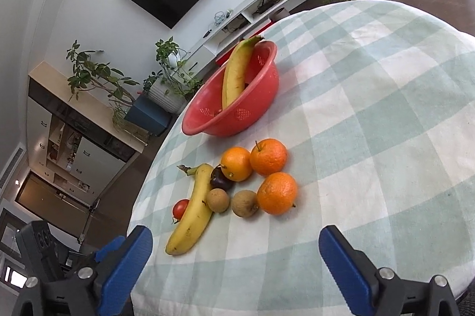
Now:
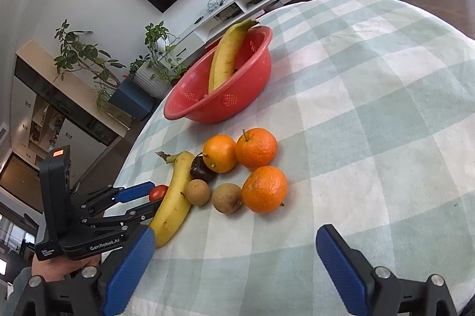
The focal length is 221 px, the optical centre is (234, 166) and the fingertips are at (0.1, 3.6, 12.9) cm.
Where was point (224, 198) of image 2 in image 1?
[242, 203]
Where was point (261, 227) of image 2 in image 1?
[275, 227]
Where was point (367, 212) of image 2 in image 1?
[367, 207]
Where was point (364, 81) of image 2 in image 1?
[362, 87]
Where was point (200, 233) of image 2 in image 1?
[222, 236]
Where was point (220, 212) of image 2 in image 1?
[239, 216]
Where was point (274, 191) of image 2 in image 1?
[285, 194]
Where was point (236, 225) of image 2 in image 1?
[254, 227]
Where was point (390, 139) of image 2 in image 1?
[387, 140]
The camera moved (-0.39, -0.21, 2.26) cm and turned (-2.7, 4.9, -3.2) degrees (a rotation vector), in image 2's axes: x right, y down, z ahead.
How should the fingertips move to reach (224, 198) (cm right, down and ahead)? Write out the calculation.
Same point in image 1: (242, 203)
Lens distortion: small
With the camera's turn undone = (242, 203) rotated by (2.7, -4.9, 3.2) degrees = (221, 192)
Shift in y = 192 - 198 = -6 px, too small to triangulate
Estimated depth ~ 18.9 cm
Right of the camera = (x - centre x) * depth / focal length = (224 - 234) * 18.9 / 221 = -0.9 cm
Down from the camera = (y - centre y) * depth / focal length = (198 - 166) * 18.9 / 221 = 2.7 cm
From the fingertips = (right, down, depth) - fingertips = (-0.9, 2.7, 18.9) - (0.1, 3.6, 12.9) = (-1.0, -0.9, 6.0) cm
Between the fingers? no
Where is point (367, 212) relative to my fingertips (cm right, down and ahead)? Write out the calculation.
Same point in image 1: (367, 207)
Lens distortion: noticeable, but triangulation still works here
With the camera's turn undone = (367, 207) rotated by (2.7, -4.9, 3.2) degrees = (339, 201)
Shift in x = 339 - 367 = -28 px
Pixels from centre = 339 - 234 = 105 px
Depth = (focal length * move right - pixels from centre * move ahead) / shift = (221 * (-0.39) - 105 * 2.26) / (-28) = (-86.19 - 237.3) / (-28) = -323.49 / (-28) = 11.6 cm
Right of the camera ~ 8.2 cm
Down from the camera ~ 2.8 cm
From the fingertips = (right, down, depth) - fingertips = (8.2, 2.8, 11.6) - (0.1, 3.6, 12.9) = (8.1, -0.8, -1.3) cm
Between the fingers? no
